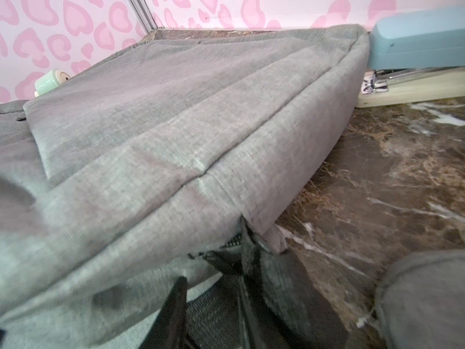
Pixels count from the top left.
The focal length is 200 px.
**I need to center on the fabric at pixel (107, 187). Shift left or right? Answer in JSON.**
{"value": "left"}

**Could you estimate how far the stapler is from the fingertips of the gripper? Give it in cm. Answer in JSON.**
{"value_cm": 23.9}

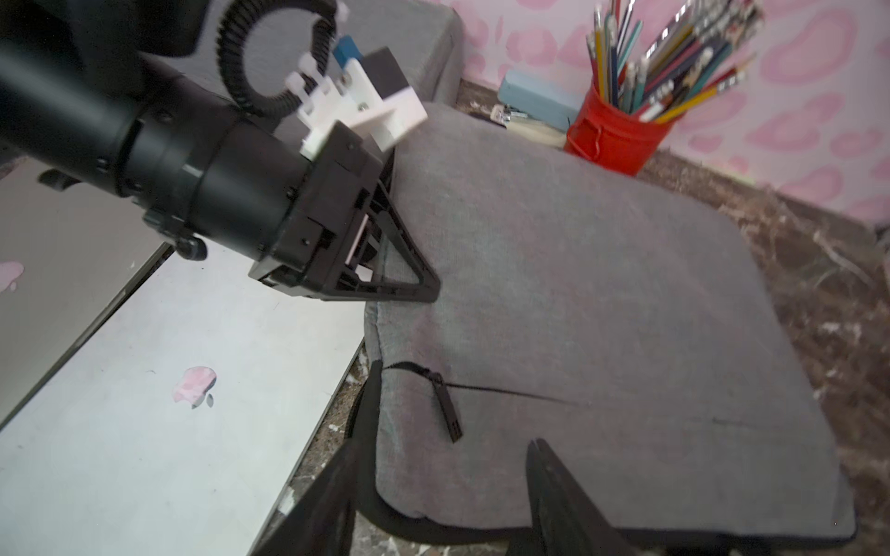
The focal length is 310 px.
**I need to center on the red metal pencil cup. Shift left or right? Answer in JSON.**
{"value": "right"}

**Could you estimate how far the zipper at pixel (440, 387) is from the fingertips of the gripper? Give it in cm. Answer in JSON.**
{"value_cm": 8.9}

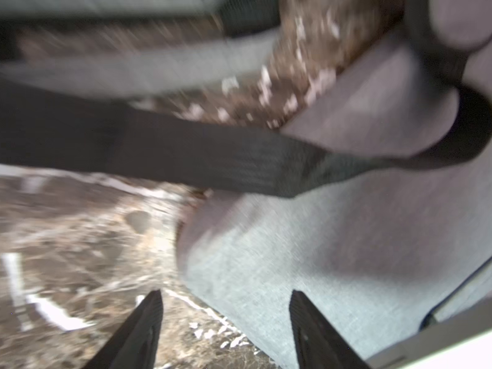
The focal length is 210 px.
**I need to center on the black strap at pixel (5, 122). Shift left or right? Answer in JSON.**
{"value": "left"}

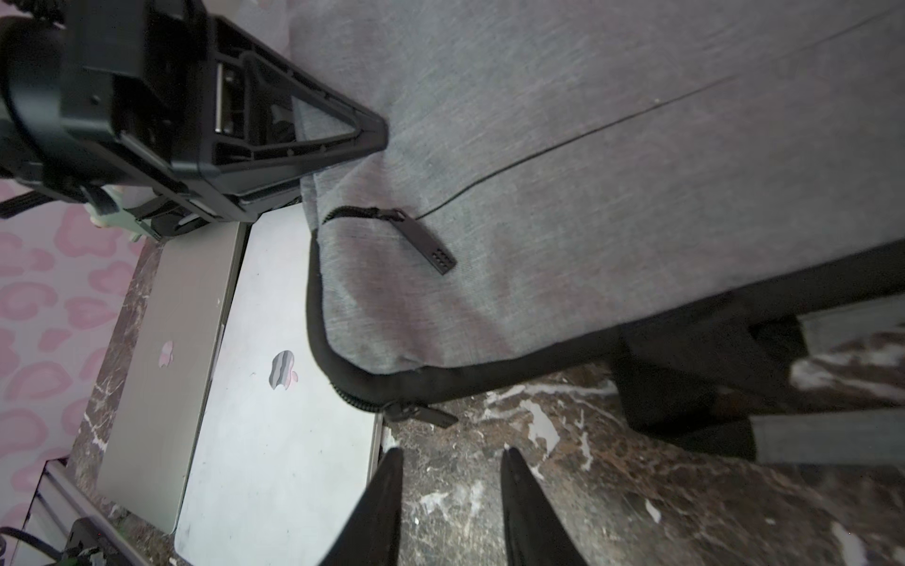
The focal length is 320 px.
**I need to center on the small zip slider at pixel (403, 222). Shift left or right? Answer in JSON.**
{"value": "left"}

